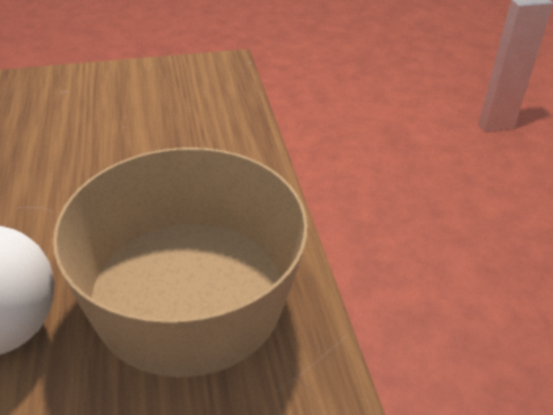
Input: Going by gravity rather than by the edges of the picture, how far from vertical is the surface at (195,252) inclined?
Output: 90 deg.
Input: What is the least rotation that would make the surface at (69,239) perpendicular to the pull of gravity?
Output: 80 deg.
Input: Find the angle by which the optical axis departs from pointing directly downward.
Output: 49 deg.
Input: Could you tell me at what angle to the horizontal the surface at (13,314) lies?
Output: 75 deg.
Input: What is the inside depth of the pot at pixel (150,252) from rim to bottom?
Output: 5.2 centimeters.
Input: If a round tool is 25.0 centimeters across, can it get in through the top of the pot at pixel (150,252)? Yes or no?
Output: No.
